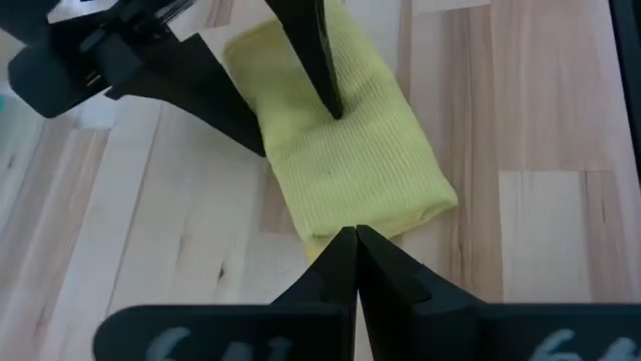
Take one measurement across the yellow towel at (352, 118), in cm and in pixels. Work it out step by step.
Actual span ≈ 7.4 cm
Opposite edges: (267, 156), (402, 97)
Apparent span = sqrt((402 - 267)^2 + (156 - 97)^2) = 147 px
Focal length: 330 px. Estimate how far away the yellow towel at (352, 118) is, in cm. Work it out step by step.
Distance from the camera = focal length * actual span / apparent span = 330 * 7.4 / 147 = 16.6 cm
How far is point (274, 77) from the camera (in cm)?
17.8
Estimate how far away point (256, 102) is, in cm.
17.6
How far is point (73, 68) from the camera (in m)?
0.14
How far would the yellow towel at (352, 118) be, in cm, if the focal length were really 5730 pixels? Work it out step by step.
Distance from the camera = focal length * actual span / apparent span = 5730 * 7.4 / 147 = 288.4 cm
